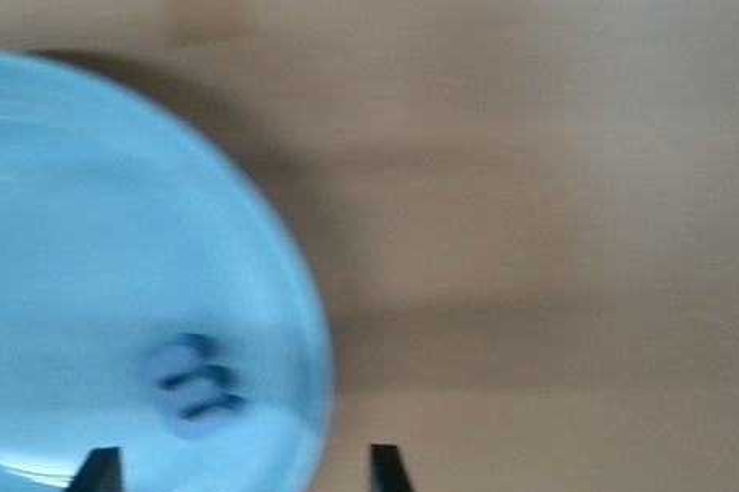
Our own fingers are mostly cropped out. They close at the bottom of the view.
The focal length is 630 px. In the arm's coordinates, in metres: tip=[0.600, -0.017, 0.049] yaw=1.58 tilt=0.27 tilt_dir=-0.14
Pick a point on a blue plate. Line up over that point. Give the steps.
Blue plate: at (25, 275)
Where the gripper would land: (260, 374)
Error right in the picture ~ -0.076 m
Error up in the picture ~ 0.035 m
Picture right, in the arm's axes = (cos(yaw), sin(yaw)) = (cos(1.58), sin(1.58)) = (-0.009, 1.000)
Picture up, in the arm's axes = (-sin(yaw), cos(yaw)) = (-1.000, -0.009)
Move = error right * picture right + error up * picture up = -0.076 * (-0.009, 1.000) + 0.035 * (-1.000, -0.009) = (-0.034, -0.076) m
New position = tip + move = (0.600, -0.017) + (-0.034, -0.076) = (0.566, -0.093) m
Length of the move = sqrt((-0.034)**2 + (-0.076)**2) = 0.083 m
Lined up before moving (within 0.02 m)? 0.083 >= 0.02, so no
